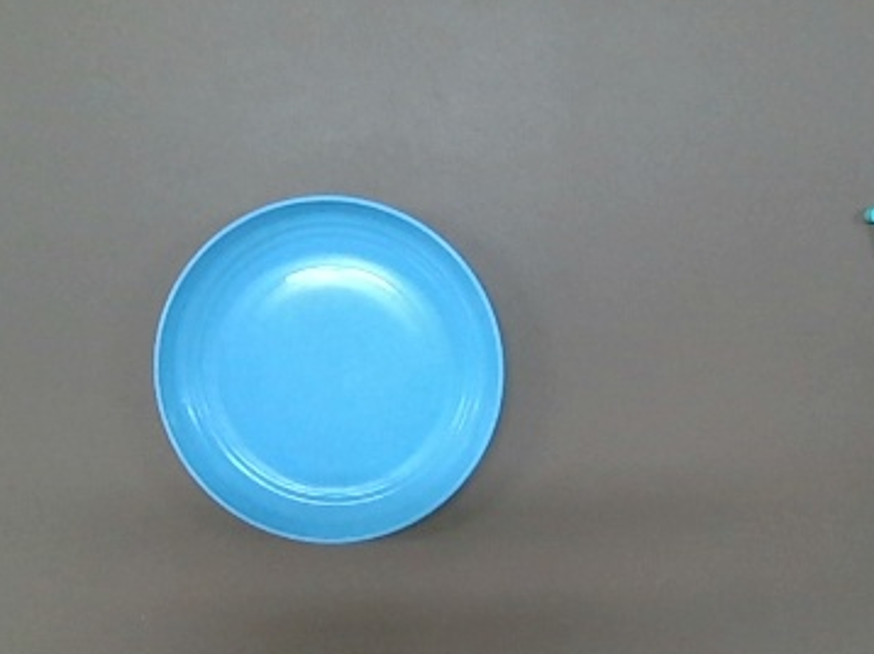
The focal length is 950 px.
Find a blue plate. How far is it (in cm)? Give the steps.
Location: (328, 369)
Edge pixels: (155, 369), (506, 369)
Apparent size = 506 − 155 = 351 px
Actual size ≈ 19.9 cm
Depth = focal length × actual size ÷ apparent size = 950 × 19.9 ÷ 351 = 53.9 cm
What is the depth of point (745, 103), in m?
0.54
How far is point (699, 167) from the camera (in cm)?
54.4
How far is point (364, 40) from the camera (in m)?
0.53
